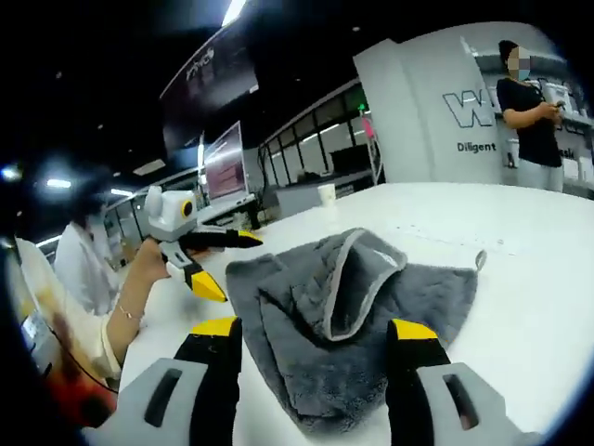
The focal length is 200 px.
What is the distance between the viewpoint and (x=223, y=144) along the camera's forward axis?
2.011 feet

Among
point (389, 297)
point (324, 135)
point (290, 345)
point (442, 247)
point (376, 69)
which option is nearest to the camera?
point (290, 345)

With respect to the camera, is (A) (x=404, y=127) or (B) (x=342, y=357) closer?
(B) (x=342, y=357)

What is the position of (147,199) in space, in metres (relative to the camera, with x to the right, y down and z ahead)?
(-0.232, -0.047, 0.213)

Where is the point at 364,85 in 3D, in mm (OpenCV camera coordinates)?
(825, -2103, 2167)

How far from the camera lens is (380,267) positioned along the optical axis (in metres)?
0.18

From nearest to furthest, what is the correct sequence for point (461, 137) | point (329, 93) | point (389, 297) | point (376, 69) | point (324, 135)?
point (389, 297)
point (461, 137)
point (376, 69)
point (329, 93)
point (324, 135)

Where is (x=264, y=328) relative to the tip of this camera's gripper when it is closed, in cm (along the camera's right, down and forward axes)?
(-5.8, 5.0, 6.5)

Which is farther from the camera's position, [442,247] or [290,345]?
[442,247]

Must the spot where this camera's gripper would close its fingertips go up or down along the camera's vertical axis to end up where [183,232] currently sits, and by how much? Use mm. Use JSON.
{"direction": "up", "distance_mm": 53}

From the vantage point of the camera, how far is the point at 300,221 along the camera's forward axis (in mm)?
683

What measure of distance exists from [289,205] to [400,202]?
2.28m

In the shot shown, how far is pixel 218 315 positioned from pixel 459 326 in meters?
0.31

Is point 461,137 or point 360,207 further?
point 461,137

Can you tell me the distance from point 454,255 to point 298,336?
0.26 m

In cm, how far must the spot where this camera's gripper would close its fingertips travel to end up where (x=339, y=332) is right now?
2.6

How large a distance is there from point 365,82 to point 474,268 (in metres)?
2.98

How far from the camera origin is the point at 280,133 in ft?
17.55

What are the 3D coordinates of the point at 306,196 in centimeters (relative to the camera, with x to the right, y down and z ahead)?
(0.0, -42.3, 237.0)

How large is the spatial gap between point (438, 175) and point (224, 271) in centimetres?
262.9

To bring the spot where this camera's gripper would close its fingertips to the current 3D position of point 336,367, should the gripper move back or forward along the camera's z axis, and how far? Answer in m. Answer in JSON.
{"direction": "back", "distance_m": 0.022}

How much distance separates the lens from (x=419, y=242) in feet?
1.03

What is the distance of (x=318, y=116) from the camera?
12.975ft

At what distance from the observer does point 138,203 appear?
13.207 feet

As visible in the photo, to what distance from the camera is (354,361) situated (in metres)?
0.11

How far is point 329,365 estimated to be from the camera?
109 mm

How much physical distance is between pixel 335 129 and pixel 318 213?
373.4 cm
